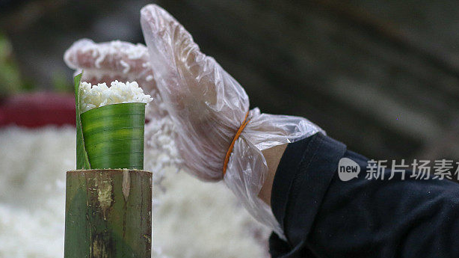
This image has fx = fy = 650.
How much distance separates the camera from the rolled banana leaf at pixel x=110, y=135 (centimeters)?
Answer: 44.3 centimetres
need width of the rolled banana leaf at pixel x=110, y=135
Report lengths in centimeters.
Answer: 5.7 centimetres
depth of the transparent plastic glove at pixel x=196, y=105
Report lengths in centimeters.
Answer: 51.8 centimetres
